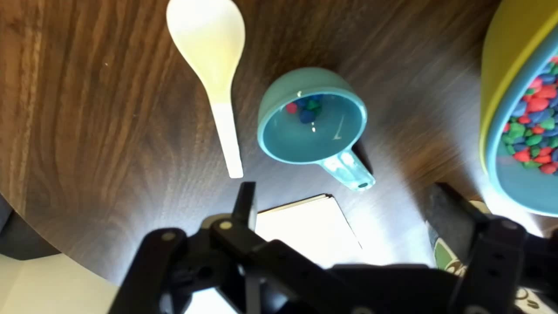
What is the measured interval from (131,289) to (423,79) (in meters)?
0.191

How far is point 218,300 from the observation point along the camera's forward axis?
0.471 metres

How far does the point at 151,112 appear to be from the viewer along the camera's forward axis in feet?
0.678

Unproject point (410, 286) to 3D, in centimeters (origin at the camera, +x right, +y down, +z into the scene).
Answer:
(3.5, 3.5, 8.8)

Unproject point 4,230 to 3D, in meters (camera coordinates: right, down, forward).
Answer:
(-1.007, 0.263, 1.163)

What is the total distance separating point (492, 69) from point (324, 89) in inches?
2.90

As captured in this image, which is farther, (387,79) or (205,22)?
(387,79)

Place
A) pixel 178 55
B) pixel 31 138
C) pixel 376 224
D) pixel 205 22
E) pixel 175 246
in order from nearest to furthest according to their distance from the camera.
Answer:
pixel 175 246
pixel 205 22
pixel 178 55
pixel 31 138
pixel 376 224

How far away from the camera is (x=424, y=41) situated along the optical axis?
180 mm

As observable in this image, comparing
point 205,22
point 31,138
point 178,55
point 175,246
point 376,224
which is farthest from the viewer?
point 376,224

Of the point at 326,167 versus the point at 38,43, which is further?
the point at 326,167

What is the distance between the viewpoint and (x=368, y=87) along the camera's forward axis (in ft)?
0.658

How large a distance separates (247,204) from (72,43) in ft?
0.434

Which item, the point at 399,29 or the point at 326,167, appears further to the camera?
the point at 326,167

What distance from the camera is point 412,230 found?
34.1cm

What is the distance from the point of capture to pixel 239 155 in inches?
9.27

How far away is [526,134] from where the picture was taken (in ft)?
0.566

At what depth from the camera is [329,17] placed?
0.166m

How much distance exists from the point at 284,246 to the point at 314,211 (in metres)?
0.211

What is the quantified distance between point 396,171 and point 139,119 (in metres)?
0.200

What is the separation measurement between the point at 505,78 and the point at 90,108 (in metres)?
0.221

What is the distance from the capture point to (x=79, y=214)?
290 mm

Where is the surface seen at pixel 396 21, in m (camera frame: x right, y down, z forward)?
(0.061, -0.073, 0.170)
